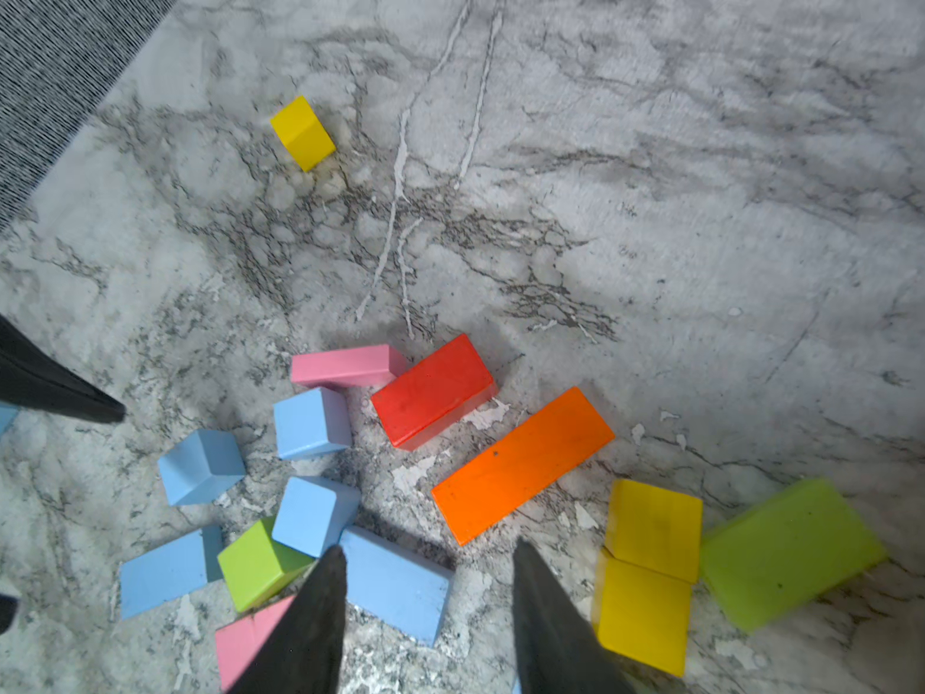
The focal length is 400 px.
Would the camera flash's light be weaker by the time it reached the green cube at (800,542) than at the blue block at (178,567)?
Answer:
No.
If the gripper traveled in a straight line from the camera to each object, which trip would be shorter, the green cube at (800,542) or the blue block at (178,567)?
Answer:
The green cube.
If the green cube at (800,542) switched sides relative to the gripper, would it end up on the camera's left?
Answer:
Yes.
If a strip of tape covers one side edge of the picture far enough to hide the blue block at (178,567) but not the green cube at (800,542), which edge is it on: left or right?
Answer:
Left.
